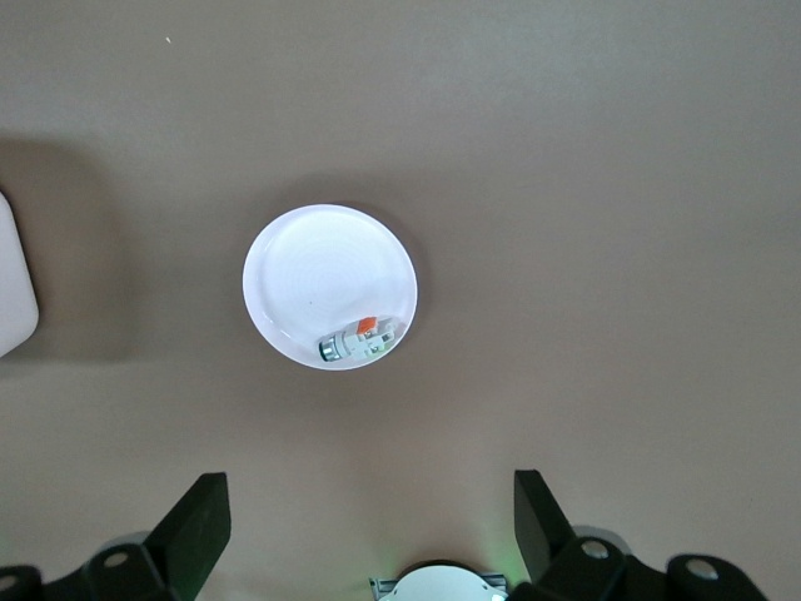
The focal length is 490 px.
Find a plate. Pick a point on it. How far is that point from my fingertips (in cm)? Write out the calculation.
Where the fingertips would meet: at (371, 478), depth ~ 16.4 cm
Plate: at (327, 268), depth ~ 51.2 cm
Ahead = object depth - fingertip depth = 51.2 - 16.4 = 34.8 cm
Right of the fingertips ~ -7.0 cm
Down from the fingertips ~ -9.5 cm
Total distance = sqrt(ahead**2 + right**2 + down**2) = sqrt(34.8**2 + (-7.0)**2 + (-9.5)**2) = 36.7 cm
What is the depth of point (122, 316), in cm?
55.2
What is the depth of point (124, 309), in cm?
54.9
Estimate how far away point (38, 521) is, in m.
0.675
